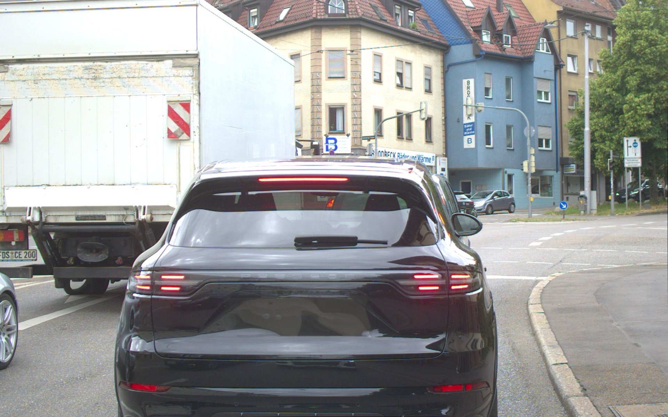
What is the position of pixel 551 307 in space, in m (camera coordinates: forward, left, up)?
(13.29, -2.45, -1.14)

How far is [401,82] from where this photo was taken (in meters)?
72.6

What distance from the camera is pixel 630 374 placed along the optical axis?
28.3 ft

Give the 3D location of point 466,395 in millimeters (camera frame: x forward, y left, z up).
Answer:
(5583, -630, -891)

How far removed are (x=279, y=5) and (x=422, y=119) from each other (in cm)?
1143

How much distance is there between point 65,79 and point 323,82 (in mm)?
56074

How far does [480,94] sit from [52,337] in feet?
223

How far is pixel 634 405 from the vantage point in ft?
24.9

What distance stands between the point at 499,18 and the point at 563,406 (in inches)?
2869

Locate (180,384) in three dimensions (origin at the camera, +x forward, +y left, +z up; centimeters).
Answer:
(552, 70, -83)

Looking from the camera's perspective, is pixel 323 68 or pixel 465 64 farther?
pixel 465 64

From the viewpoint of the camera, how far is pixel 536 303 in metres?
14.1

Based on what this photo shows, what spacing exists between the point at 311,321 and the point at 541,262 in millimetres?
16865

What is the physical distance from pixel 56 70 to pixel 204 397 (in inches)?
333

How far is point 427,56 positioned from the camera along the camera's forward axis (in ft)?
248

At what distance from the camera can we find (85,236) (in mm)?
13984

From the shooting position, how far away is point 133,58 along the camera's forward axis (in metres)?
13.3

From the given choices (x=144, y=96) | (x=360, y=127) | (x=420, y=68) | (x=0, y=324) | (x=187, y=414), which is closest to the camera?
(x=187, y=414)

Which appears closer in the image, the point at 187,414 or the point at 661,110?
the point at 187,414

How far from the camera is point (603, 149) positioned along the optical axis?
66844mm

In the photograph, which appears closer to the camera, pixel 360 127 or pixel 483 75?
pixel 360 127

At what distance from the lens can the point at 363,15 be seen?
68.8 meters

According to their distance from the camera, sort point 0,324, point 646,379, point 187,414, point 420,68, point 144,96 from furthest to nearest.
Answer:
point 420,68 > point 144,96 > point 0,324 > point 646,379 > point 187,414
